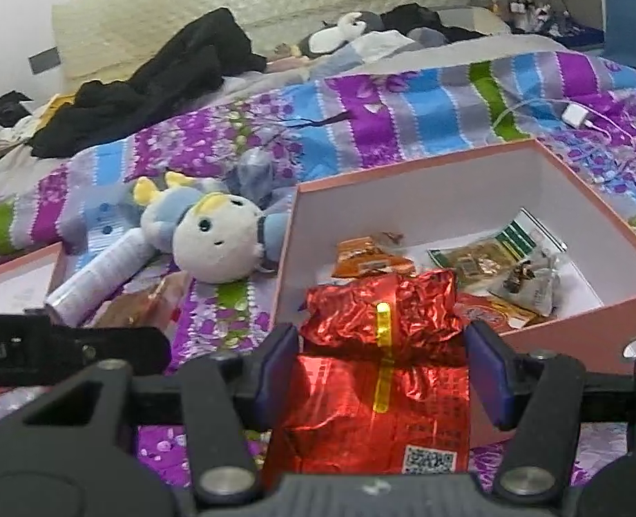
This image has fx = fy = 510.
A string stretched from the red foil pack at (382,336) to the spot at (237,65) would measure 136.6 centimetres.
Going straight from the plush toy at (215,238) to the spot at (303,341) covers 51.0 centimetres.
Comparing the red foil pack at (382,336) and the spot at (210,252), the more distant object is the spot at (210,252).
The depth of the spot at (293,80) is 121.9 centimetres.
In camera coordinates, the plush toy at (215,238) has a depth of 64.5 centimetres.
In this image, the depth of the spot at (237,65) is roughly 136.6 centimetres.
